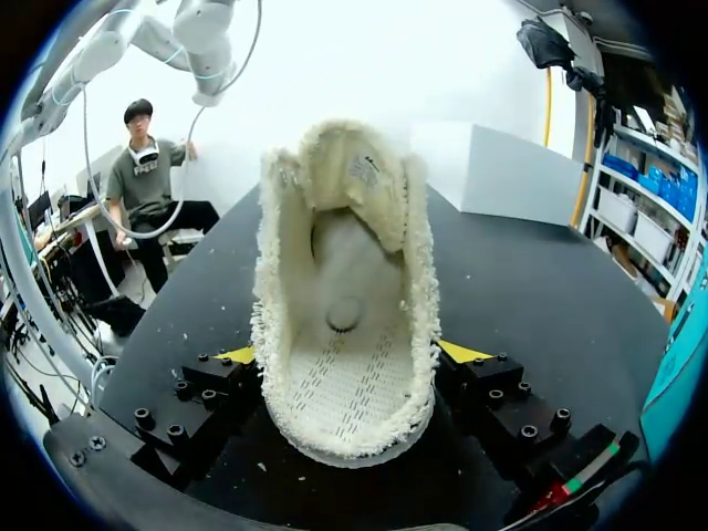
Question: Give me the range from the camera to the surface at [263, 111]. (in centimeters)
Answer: roughly 120.7 centimeters

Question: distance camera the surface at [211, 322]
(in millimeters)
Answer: roughly 141 millimeters

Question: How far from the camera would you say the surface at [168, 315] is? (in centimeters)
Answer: roughly 14.0 centimeters

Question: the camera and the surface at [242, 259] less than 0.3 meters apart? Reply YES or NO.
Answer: YES

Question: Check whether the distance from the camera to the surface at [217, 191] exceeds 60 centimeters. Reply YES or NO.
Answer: YES

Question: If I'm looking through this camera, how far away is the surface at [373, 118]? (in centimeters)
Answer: roughly 134.5 centimeters

